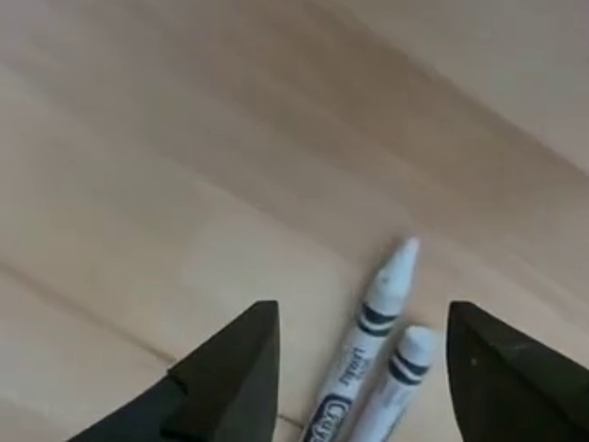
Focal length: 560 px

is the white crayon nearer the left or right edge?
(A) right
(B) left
A
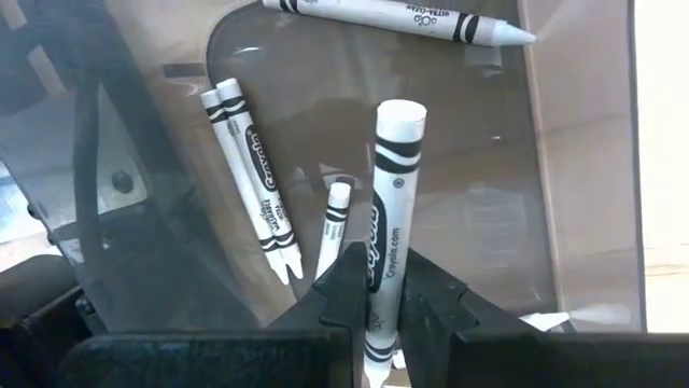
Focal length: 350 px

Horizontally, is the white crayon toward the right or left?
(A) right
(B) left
B
